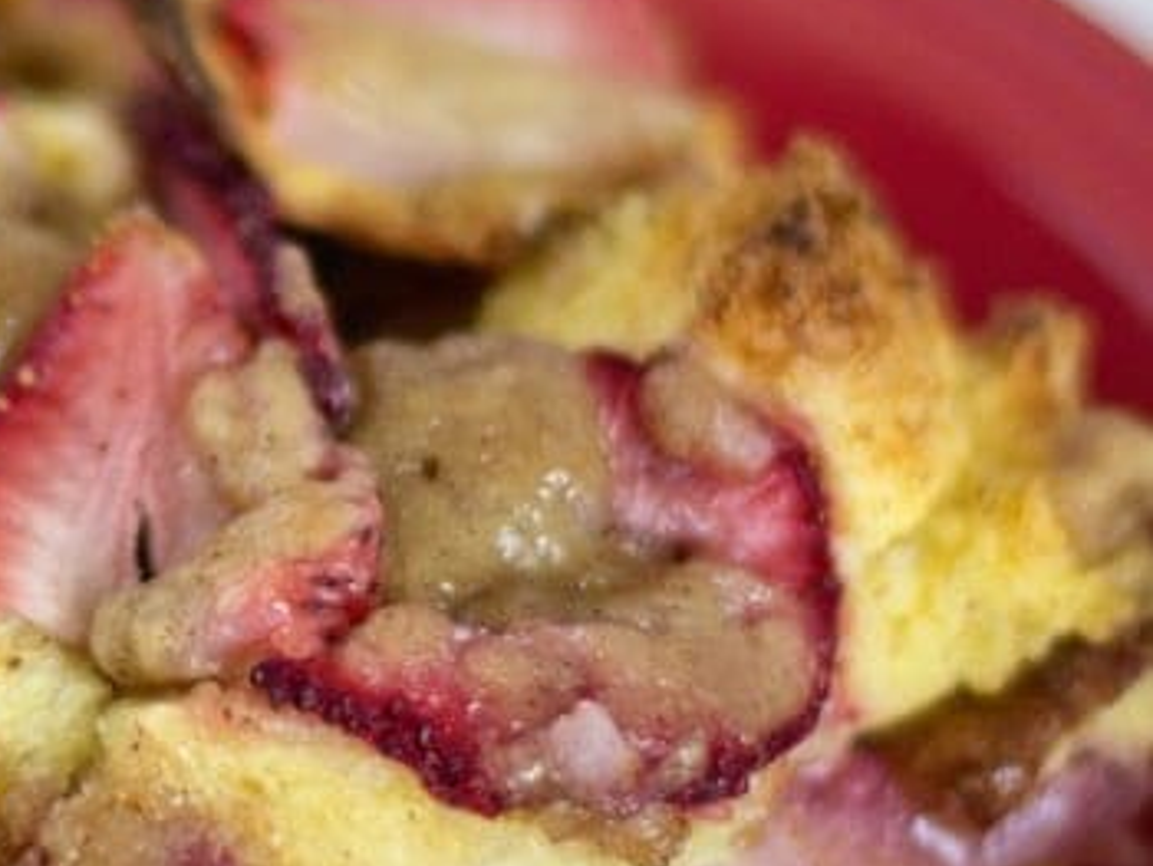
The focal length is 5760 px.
the sliced strawberry at x=581, y=584 grip opening - 1.0 inches
